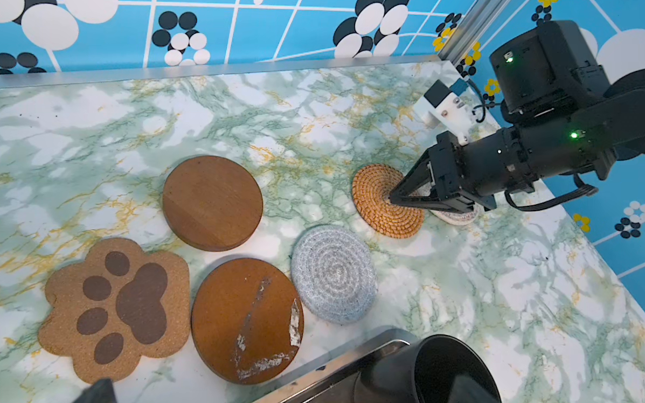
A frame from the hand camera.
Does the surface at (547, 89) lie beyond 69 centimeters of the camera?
Nope.
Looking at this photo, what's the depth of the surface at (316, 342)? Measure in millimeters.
Around 371 millimeters.
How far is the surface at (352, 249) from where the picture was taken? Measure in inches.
Approximately 17.2 inches.
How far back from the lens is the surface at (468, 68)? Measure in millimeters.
Somewhere near 798 millimeters.
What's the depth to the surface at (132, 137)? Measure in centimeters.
I'd say 39.4 centimeters.
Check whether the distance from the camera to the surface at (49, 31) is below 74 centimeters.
Yep.
